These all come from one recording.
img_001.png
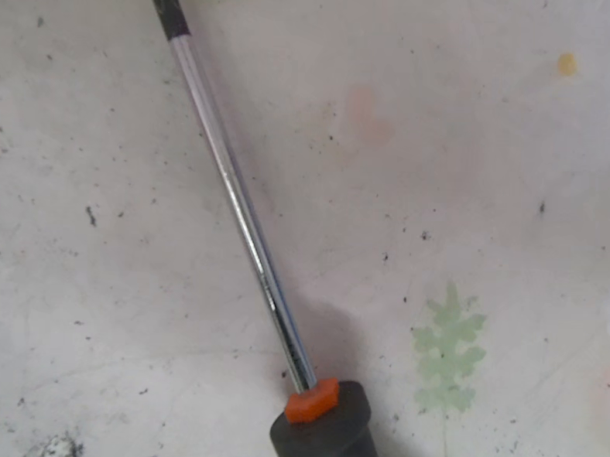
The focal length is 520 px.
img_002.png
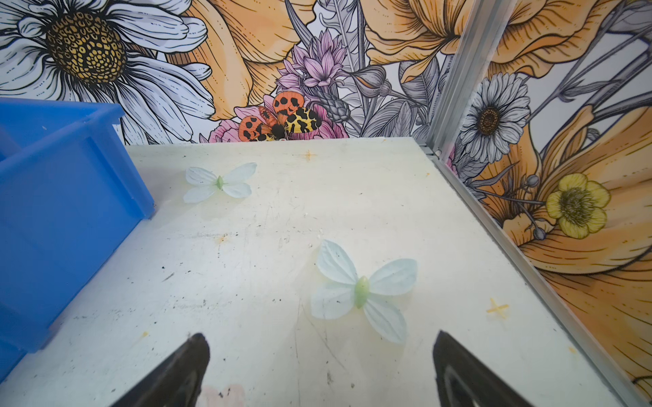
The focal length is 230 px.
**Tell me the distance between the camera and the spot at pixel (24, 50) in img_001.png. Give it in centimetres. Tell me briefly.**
I'd estimate 14.1 cm.

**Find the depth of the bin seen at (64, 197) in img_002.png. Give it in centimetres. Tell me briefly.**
Roughly 19.0 cm from the viewpoint.

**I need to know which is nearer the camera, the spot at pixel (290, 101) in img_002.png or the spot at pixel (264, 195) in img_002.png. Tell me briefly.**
the spot at pixel (264, 195) in img_002.png

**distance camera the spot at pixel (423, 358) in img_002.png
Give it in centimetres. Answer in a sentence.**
The camera is 18.0 cm from the spot at pixel (423, 358) in img_002.png.

